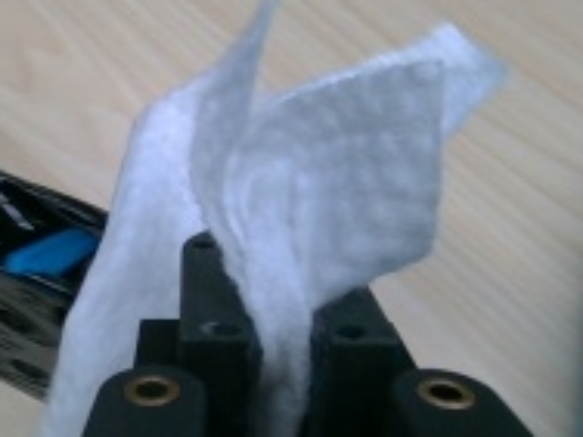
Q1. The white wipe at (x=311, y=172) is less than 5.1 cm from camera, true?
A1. no

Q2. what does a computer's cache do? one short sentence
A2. It keeps frequently used data somewhere fast so it can be accessed more quickly.

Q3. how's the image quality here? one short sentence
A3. The image is soft and low-resolution, with fine detail blurred.

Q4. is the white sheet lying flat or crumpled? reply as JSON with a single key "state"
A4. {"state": "crumpled"}

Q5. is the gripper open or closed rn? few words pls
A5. Closed on white material

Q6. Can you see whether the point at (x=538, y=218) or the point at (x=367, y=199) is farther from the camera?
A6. the point at (x=538, y=218)

